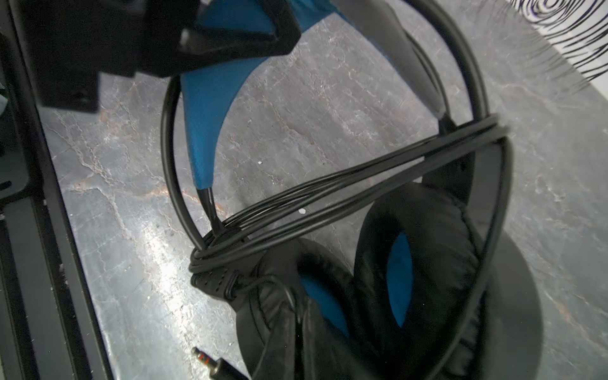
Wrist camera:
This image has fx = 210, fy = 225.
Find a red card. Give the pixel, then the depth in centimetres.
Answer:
I'd need a view that shows the red card, and this one doesn't.
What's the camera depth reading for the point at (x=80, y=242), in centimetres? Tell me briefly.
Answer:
18.6 cm, roughly.
